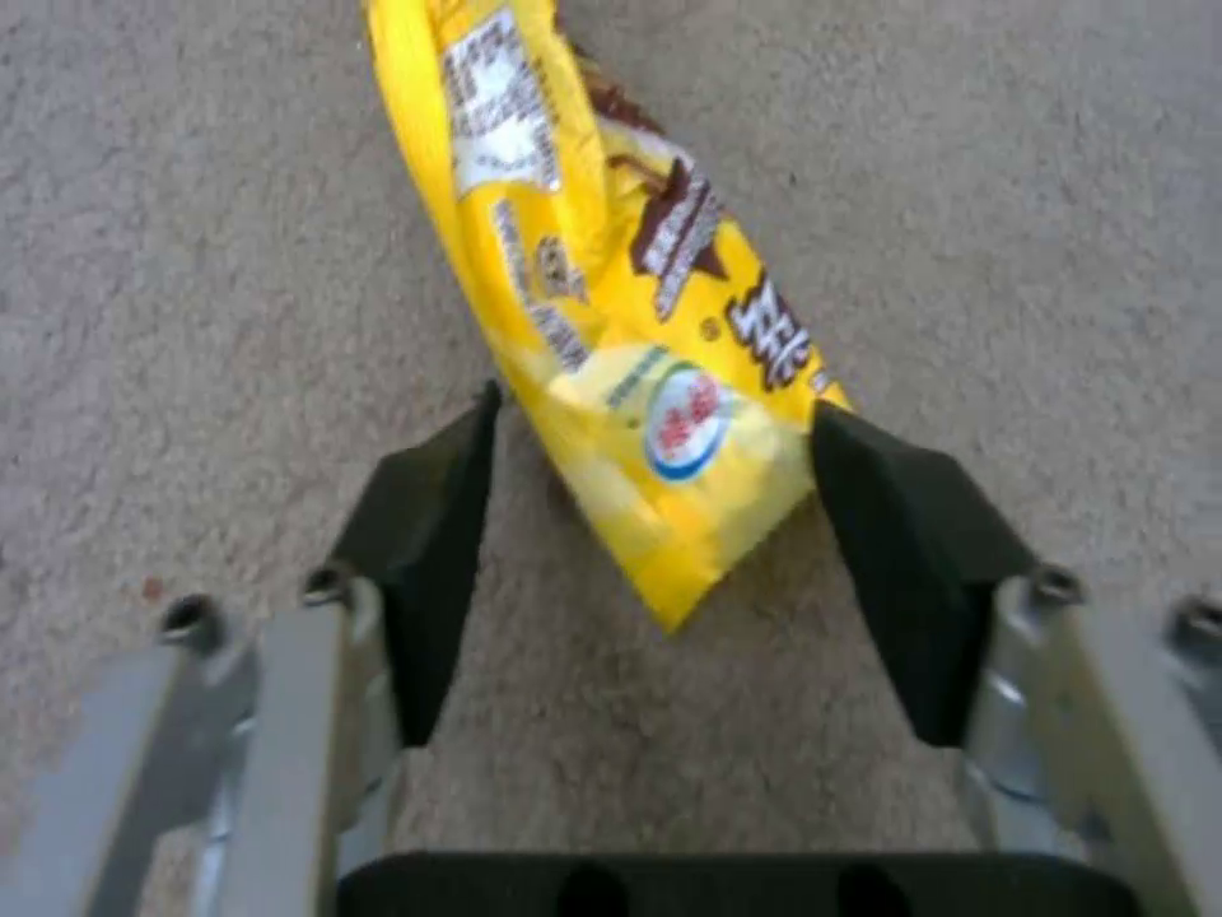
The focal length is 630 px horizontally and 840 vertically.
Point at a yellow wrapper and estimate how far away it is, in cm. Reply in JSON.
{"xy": [663, 371], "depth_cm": 12.9}
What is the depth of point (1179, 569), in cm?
14.6
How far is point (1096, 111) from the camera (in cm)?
18.7
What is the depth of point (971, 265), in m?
0.168
